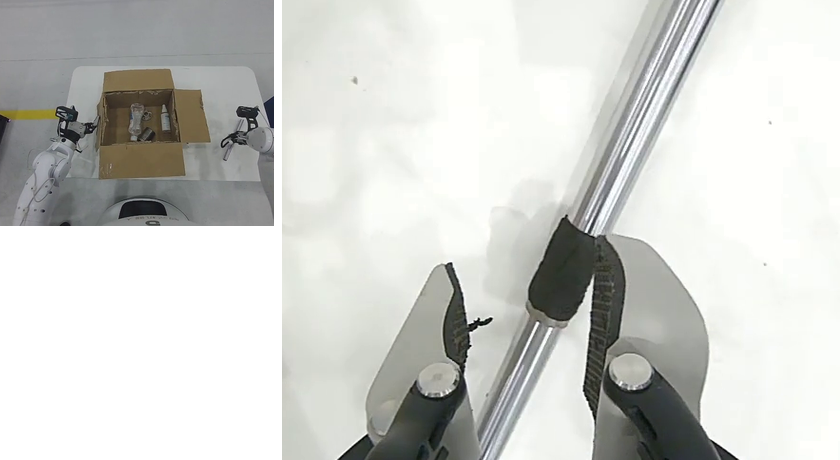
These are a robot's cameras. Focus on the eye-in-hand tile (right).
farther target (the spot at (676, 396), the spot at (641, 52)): the spot at (641, 52)
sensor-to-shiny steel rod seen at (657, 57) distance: 13.8 cm
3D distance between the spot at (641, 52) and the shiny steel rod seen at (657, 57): 1.0 cm
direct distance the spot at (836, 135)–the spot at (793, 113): 1.8 cm
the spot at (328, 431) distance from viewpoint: 19.4 cm
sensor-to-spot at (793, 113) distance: 15.1 cm
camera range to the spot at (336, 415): 19.2 cm
